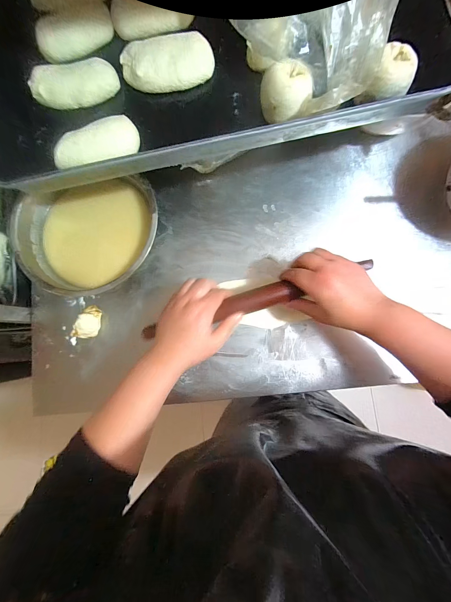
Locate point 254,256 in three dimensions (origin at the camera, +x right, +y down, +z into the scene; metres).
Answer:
(0.050, -0.076, 0.444)

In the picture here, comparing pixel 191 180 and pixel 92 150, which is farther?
pixel 191 180

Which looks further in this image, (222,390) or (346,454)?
(222,390)

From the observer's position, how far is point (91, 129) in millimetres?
335

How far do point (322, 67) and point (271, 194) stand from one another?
175 millimetres

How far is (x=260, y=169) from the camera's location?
1.521 ft

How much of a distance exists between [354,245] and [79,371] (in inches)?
20.03

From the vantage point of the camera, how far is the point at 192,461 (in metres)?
0.265

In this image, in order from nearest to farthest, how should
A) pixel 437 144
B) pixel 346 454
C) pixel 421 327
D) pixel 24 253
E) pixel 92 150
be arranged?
1. pixel 346 454
2. pixel 421 327
3. pixel 92 150
4. pixel 24 253
5. pixel 437 144

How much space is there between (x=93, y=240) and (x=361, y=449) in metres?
0.463

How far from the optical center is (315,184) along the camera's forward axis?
455mm

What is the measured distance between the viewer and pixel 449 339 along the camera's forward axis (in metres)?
0.265

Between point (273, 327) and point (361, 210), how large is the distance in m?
0.250

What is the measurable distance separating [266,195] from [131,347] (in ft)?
1.165

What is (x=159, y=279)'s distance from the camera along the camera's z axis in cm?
45.5

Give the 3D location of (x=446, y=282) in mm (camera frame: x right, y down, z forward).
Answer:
(365, -30, 426)

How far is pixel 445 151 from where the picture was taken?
43.9cm

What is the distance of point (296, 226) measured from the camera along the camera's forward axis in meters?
0.447

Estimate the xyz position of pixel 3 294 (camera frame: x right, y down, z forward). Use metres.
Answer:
(-0.432, -0.012, 0.503)

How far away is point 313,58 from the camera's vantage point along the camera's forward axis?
1.056 feet

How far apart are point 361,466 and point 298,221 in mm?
361

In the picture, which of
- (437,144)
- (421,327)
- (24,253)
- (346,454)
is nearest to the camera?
(346,454)

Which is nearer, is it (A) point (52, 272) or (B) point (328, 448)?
(B) point (328, 448)
